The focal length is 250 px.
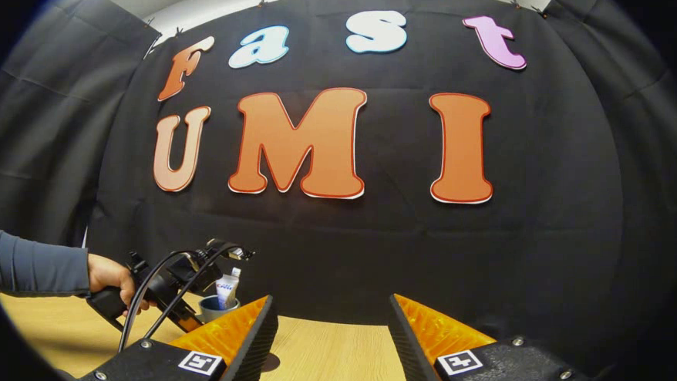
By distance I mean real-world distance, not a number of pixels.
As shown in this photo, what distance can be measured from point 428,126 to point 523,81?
36.6 centimetres

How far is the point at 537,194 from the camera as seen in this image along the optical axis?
0.461m

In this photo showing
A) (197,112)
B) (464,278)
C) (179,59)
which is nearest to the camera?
(464,278)

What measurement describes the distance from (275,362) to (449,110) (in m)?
0.703

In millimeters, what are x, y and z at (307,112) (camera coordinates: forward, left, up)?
(584, 77, 222)

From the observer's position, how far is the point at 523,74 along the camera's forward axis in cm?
47.8

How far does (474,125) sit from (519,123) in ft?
0.454

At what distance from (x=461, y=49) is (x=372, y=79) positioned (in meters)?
0.294

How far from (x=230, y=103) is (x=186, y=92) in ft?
0.833

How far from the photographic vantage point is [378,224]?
532mm

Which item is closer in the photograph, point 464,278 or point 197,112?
point 464,278

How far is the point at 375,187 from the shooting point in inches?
21.15

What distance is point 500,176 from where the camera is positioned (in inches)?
19.07

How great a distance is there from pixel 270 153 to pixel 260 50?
0.437 m

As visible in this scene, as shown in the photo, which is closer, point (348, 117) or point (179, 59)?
point (348, 117)

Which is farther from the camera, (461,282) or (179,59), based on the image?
(179,59)

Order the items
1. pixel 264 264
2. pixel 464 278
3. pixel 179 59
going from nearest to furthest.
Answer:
pixel 464 278
pixel 264 264
pixel 179 59

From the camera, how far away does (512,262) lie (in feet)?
1.541

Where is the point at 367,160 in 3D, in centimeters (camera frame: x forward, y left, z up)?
(54.4, -6.5, 7.5)

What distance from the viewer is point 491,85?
49.8 cm

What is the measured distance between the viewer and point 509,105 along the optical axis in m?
0.485

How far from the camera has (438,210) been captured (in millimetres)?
510

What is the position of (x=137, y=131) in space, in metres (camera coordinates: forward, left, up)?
(0.723, 0.809, 0.275)
